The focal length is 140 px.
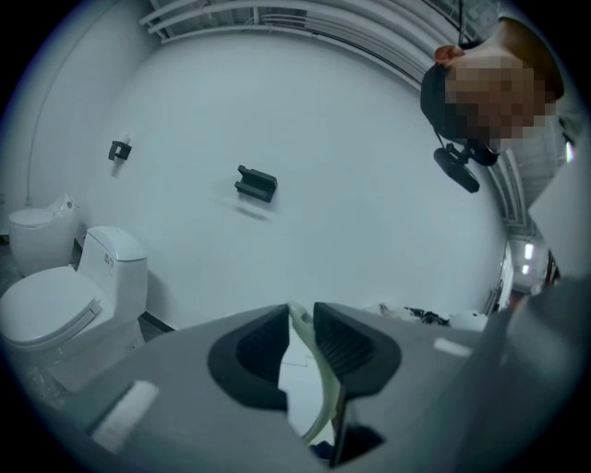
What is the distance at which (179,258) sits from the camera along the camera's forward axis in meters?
0.606

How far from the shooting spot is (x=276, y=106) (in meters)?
0.603

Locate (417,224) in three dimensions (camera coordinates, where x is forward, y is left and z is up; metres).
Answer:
(0.714, -0.751, 0.073)

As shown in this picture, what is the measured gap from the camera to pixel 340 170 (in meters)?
0.655

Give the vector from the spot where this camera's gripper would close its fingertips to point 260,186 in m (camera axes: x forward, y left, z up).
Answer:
(0.492, 0.178, 0.279)

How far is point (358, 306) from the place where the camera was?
711mm

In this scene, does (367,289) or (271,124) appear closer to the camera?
(271,124)

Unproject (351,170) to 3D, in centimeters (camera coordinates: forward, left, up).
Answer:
(65.9, -27.6, 34.0)

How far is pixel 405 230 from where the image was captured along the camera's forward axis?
27.80 inches

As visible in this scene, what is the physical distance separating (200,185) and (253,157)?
0.998 feet

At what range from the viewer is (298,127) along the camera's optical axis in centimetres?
62.4

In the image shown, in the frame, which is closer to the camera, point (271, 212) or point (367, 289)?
point (271, 212)

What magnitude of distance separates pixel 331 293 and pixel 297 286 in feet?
0.597

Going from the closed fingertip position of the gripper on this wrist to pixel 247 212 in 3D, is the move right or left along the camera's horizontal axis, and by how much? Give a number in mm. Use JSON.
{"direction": "left", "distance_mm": 247}

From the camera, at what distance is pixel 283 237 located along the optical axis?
0.655 metres

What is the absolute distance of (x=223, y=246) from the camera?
63.0cm

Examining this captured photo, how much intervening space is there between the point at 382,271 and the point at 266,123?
1.033 m

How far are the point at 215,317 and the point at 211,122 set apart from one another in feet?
3.595

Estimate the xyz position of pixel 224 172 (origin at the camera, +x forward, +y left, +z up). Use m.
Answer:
(0.609, 0.365, 0.315)

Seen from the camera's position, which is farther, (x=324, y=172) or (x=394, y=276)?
(x=394, y=276)

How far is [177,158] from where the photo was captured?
0.570 metres

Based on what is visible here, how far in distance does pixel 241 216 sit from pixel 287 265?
325 mm

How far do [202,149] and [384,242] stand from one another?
111.3cm

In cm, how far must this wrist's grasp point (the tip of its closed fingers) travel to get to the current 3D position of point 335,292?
66.2

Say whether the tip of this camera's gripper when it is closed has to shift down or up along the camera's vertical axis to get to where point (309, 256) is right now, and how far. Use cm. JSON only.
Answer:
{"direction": "down", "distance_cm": 4.8}
